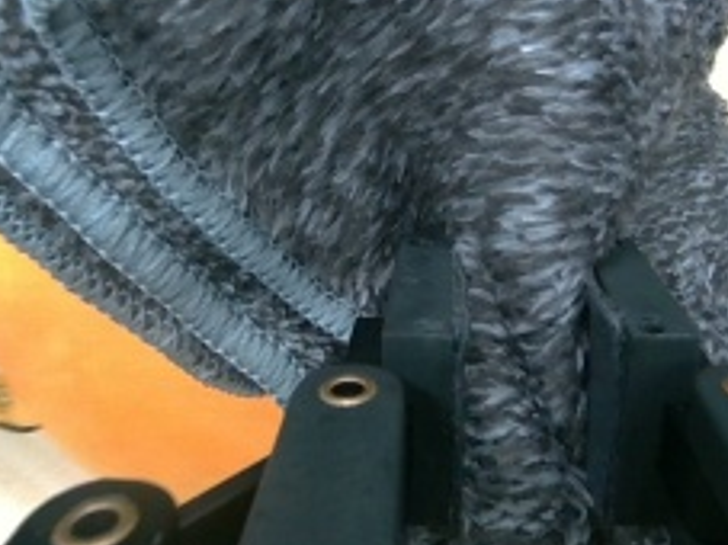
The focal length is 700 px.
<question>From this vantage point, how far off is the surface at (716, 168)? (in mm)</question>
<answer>134</answer>
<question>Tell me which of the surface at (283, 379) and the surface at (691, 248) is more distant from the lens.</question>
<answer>surface at (691, 248)</answer>
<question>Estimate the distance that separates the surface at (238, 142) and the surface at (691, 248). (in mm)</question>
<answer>85</answer>
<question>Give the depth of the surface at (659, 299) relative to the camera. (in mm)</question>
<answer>78</answer>
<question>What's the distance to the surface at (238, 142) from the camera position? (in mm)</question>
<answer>89</answer>
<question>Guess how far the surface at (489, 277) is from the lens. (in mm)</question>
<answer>87</answer>
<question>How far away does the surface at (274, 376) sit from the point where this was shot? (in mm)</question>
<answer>92</answer>
